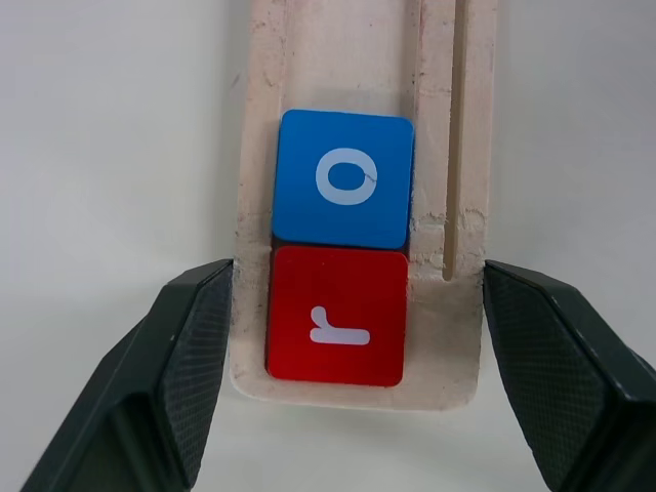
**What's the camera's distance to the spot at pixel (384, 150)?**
about 9.6 cm

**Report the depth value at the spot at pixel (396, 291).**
about 9.5 cm

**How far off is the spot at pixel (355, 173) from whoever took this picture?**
about 9.6 cm

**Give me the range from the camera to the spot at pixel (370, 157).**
about 9.6 cm

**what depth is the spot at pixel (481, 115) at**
about 10.1 cm

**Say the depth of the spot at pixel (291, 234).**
about 9.6 cm

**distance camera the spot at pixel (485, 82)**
about 10.2 cm

